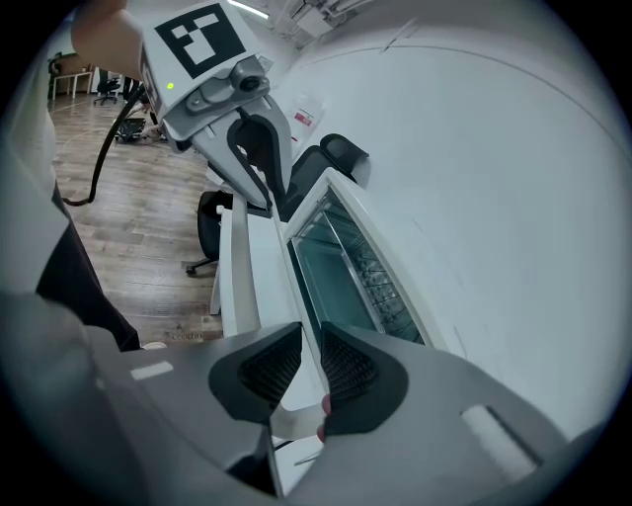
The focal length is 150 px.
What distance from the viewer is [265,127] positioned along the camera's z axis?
123 mm

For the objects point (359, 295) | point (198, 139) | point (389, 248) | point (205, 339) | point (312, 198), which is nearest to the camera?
point (198, 139)

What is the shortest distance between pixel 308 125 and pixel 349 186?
1.41 meters

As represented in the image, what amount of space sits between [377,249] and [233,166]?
7.30 inches

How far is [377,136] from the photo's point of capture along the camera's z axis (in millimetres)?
699

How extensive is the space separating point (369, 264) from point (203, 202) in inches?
37.13

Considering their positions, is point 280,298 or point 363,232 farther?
point 280,298

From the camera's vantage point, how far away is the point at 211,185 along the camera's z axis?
1511 millimetres

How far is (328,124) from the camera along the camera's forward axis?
105.7 cm

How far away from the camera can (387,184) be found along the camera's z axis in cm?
64.9

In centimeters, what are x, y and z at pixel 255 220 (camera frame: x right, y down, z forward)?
(-19.3, -8.6, 45.7)

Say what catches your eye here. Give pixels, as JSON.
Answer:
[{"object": "wire rack", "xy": [381, 278]}]

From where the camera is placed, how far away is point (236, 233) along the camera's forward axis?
13.7cm

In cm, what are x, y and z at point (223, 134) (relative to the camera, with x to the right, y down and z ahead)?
(-8.0, -9.9, 10.0)

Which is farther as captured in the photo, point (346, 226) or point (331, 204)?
point (346, 226)

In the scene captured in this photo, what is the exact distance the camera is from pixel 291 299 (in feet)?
1.09

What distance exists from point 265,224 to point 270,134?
365 mm

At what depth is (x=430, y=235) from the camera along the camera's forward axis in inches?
19.31
